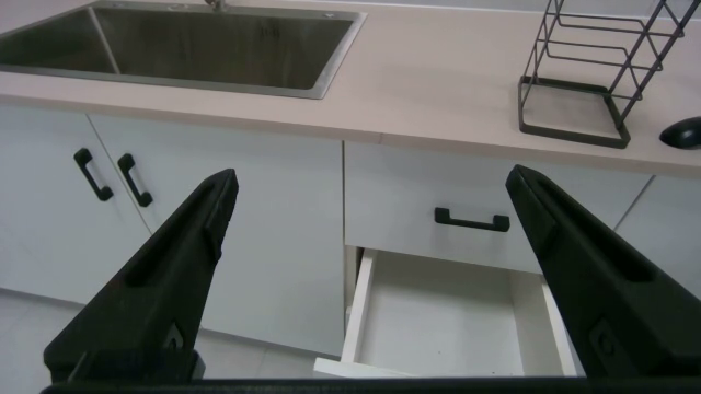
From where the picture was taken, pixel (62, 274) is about 87 cm away.
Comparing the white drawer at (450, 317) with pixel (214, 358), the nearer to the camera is the white drawer at (450, 317).
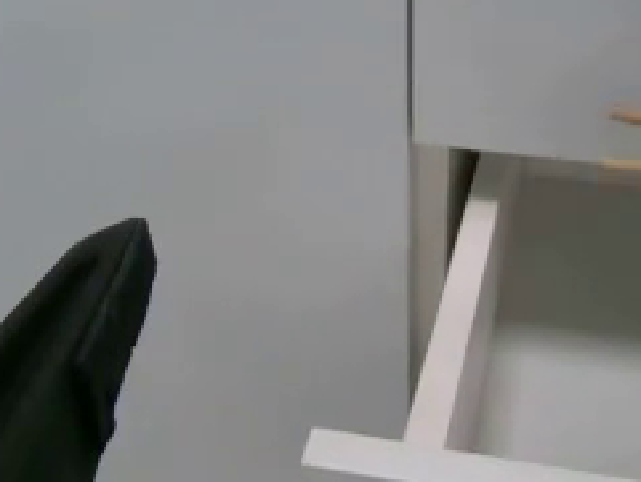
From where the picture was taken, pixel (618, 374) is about 55 cm away.
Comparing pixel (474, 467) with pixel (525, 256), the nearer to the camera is pixel (474, 467).
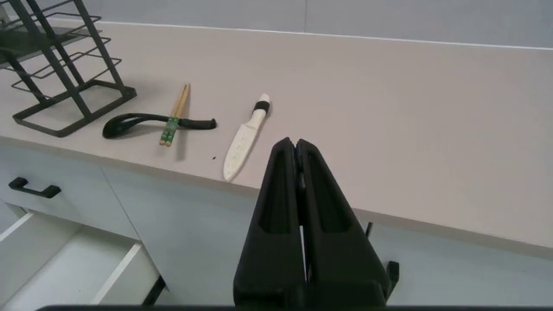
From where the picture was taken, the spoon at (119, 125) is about 40 cm away.
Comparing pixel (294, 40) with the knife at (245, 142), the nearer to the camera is the knife at (245, 142).
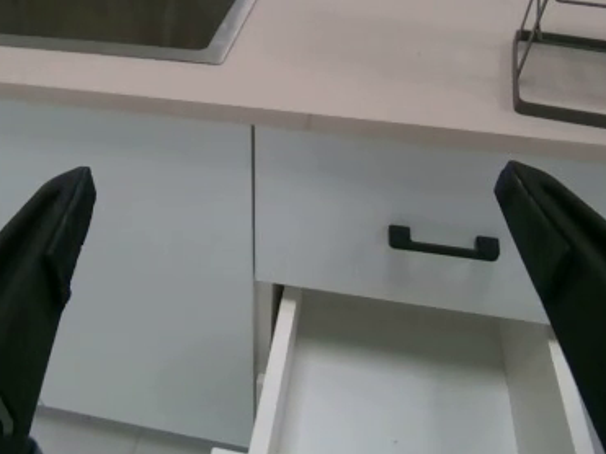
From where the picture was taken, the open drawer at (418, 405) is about 70 cm away.
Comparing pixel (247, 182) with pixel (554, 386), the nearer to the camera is pixel (247, 182).
